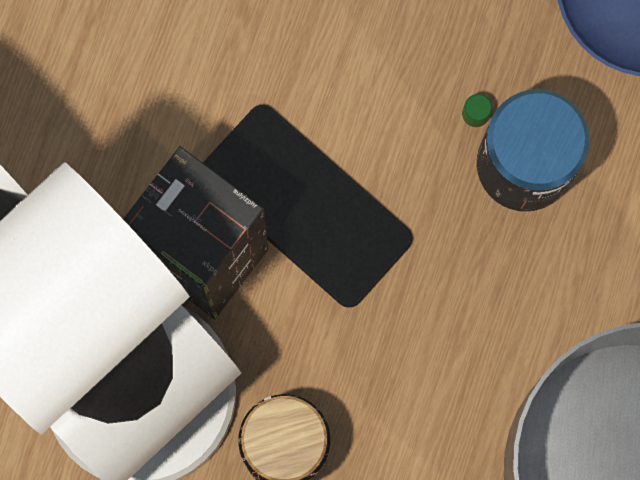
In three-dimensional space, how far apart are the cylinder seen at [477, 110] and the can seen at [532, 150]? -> 0.10 m
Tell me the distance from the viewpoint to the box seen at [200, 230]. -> 1.55 m
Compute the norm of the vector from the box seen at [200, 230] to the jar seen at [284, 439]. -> 0.17 m
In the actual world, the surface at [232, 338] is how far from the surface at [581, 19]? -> 0.36 m
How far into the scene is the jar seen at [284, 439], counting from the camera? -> 1.62 m
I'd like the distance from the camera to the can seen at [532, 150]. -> 1.66 m
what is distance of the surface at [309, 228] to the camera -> 1.75 m
